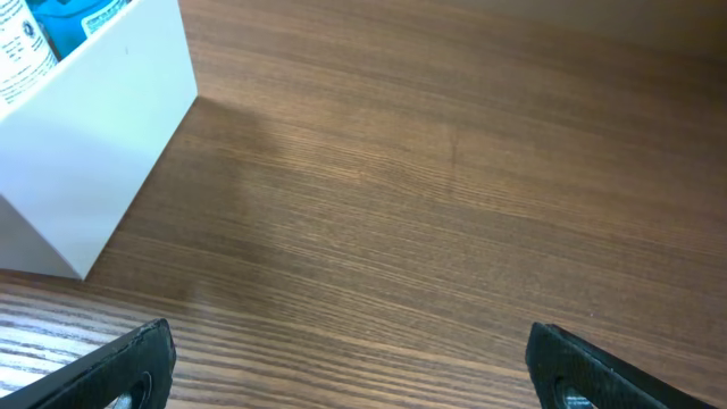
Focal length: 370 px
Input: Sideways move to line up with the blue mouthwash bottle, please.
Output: 170 millimetres left
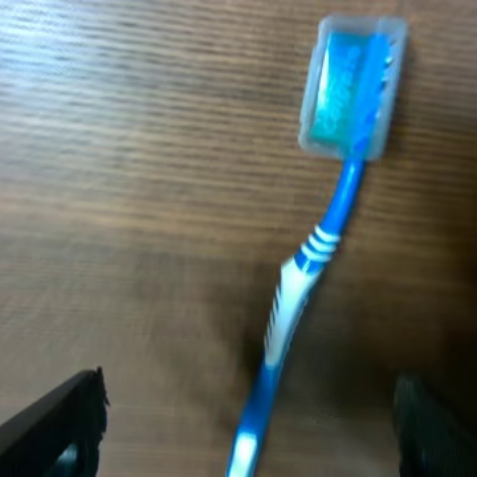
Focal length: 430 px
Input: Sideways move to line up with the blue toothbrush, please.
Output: 30 millimetres right
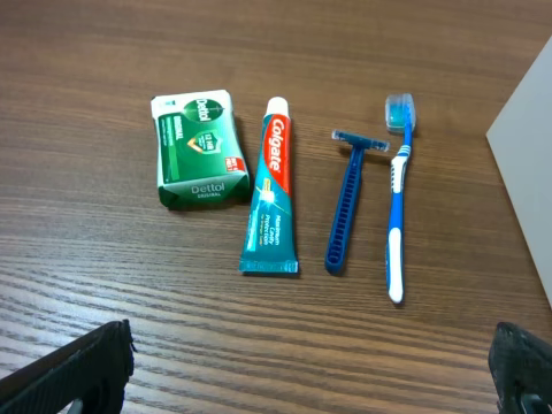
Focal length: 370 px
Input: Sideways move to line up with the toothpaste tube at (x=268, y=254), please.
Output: 27 millimetres left
